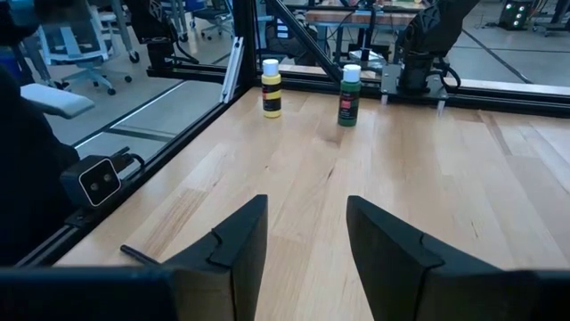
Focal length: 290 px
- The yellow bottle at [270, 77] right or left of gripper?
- left
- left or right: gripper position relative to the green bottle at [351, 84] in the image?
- left
